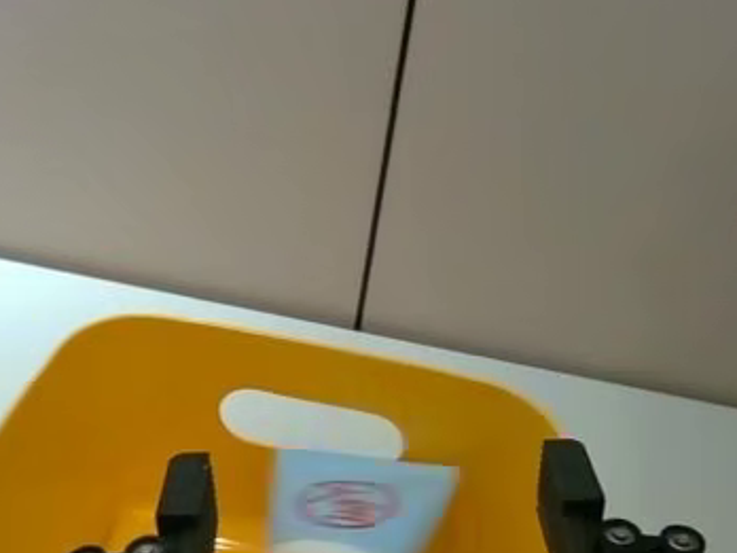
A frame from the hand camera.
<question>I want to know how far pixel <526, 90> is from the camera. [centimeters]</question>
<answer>About 43.6 centimeters</answer>
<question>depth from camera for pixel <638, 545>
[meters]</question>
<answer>About 0.152 meters</answer>
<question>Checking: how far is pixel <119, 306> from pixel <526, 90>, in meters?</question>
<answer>About 0.281 meters</answer>
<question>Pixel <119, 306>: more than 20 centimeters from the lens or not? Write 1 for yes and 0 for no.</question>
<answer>1</answer>
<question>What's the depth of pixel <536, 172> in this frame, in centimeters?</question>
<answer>About 46.5 centimeters</answer>
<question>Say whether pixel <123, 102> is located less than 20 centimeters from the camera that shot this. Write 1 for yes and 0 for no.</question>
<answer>0</answer>
